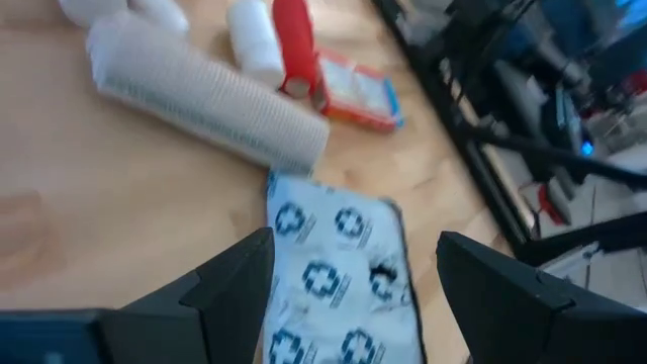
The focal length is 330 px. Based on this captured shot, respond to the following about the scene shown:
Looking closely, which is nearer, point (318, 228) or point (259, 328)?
point (259, 328)

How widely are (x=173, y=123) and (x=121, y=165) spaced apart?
0.05 m

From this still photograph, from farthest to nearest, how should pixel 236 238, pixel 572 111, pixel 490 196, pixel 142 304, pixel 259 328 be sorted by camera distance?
pixel 572 111
pixel 490 196
pixel 236 238
pixel 259 328
pixel 142 304

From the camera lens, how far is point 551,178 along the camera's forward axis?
0.71m

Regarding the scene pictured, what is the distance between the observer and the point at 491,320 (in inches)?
3.00

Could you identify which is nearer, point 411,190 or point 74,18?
point 74,18

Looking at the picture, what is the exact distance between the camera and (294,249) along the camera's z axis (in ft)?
0.72

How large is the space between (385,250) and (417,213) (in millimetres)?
153

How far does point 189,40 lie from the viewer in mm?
273

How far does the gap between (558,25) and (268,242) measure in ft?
3.67

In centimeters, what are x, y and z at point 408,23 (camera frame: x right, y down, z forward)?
(14.3, -28.1, 56.5)

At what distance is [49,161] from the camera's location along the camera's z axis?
0.18 m

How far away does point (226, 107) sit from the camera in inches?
8.67

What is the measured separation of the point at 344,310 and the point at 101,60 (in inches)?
8.28

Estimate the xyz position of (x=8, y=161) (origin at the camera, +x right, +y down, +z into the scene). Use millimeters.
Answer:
(-163, -13, 167)

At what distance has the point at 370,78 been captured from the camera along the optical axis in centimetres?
42.3

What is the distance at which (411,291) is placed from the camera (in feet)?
0.82
